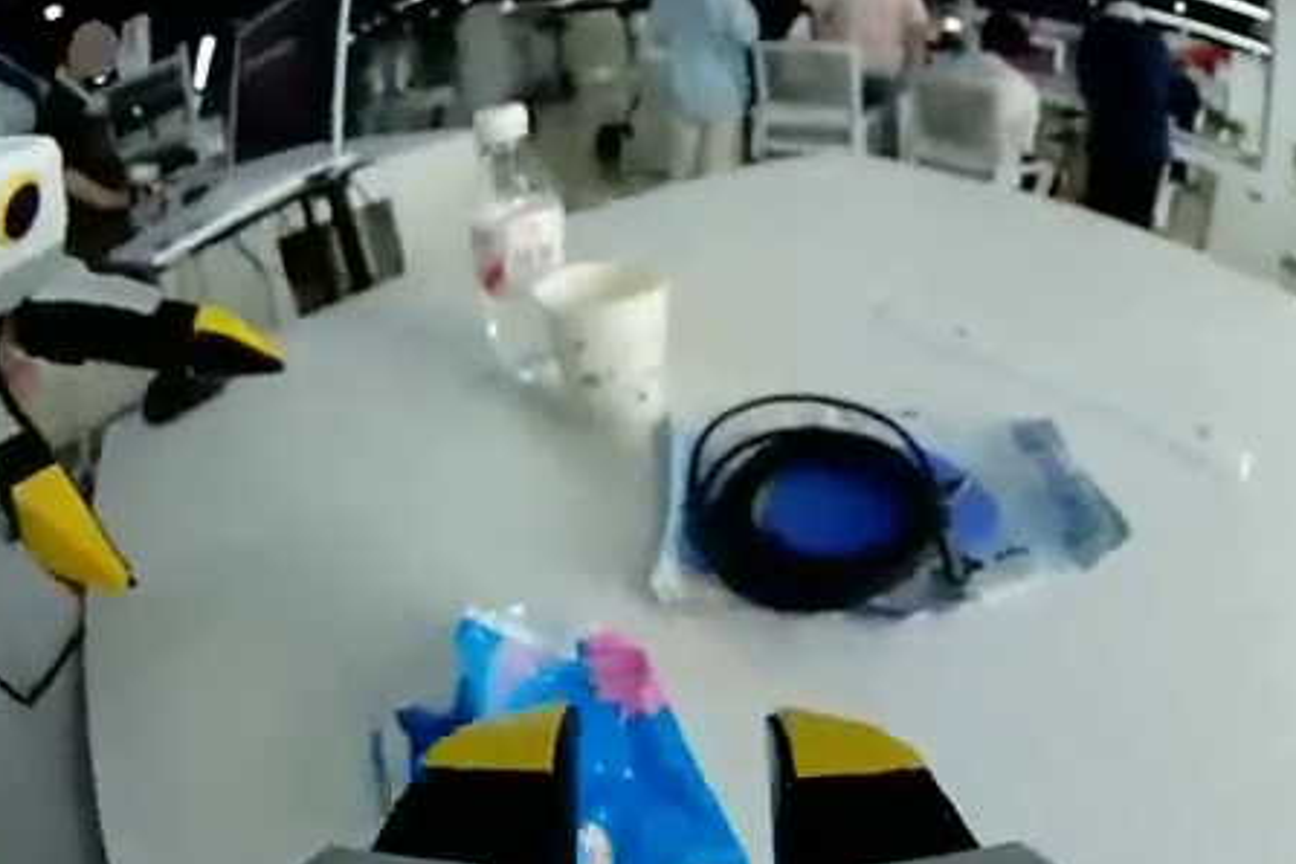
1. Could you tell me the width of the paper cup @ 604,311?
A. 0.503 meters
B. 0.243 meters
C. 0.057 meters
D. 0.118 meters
C
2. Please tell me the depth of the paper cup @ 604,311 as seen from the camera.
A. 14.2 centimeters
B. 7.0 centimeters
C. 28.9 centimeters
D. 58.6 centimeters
C
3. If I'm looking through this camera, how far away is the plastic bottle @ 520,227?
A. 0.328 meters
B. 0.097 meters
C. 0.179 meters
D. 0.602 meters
A
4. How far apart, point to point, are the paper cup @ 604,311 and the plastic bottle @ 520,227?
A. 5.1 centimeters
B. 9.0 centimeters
B
